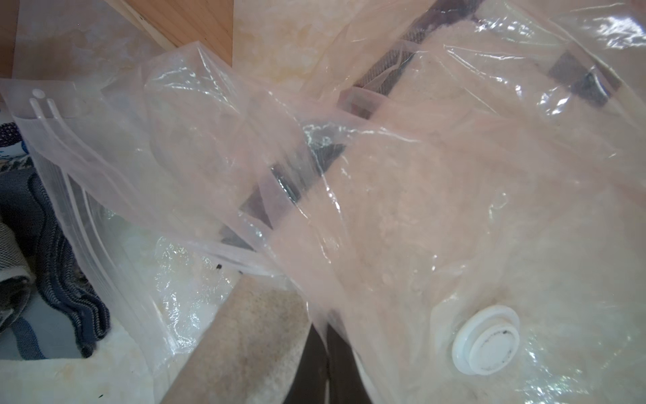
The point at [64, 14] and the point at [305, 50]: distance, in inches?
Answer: 16.1
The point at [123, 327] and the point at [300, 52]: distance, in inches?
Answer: 15.9
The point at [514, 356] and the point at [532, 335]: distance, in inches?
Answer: 0.9
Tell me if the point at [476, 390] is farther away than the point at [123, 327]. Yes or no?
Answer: No
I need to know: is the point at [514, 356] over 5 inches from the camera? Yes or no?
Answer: Yes
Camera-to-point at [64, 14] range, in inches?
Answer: 14.2
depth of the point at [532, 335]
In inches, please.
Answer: 7.7
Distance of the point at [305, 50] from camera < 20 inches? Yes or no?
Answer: Yes
